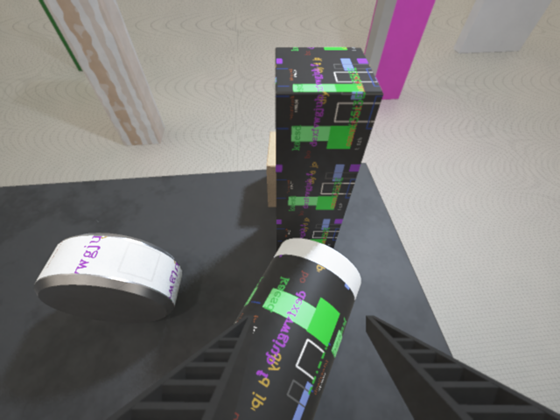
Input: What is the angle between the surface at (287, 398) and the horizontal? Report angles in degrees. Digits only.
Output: 29
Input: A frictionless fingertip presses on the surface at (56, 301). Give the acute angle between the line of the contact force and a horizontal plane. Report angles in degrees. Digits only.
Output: 0
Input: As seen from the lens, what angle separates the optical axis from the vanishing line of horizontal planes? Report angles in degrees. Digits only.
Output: 52
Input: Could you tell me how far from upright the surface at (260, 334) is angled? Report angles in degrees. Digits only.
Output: 73
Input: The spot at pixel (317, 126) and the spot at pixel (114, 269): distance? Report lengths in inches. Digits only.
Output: 5.6
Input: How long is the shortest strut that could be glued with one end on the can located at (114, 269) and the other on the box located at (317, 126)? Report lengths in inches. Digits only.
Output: 3.0
